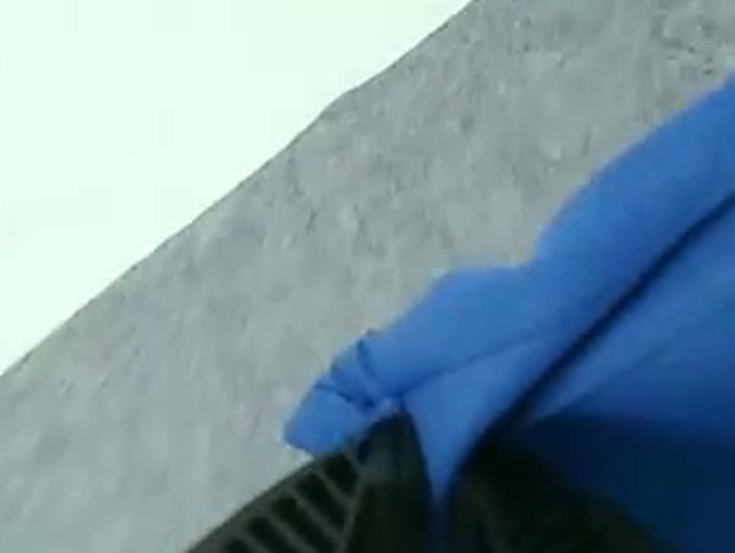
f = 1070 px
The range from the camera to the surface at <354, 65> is 43.2 cm.
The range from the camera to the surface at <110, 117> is 42.5 cm.
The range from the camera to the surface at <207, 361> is 43.2 cm.
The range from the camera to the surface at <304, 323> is 40.7 cm.
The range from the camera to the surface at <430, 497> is 12.2 cm.
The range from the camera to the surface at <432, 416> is 12.8 cm.
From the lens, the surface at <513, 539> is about 10.7 cm away.
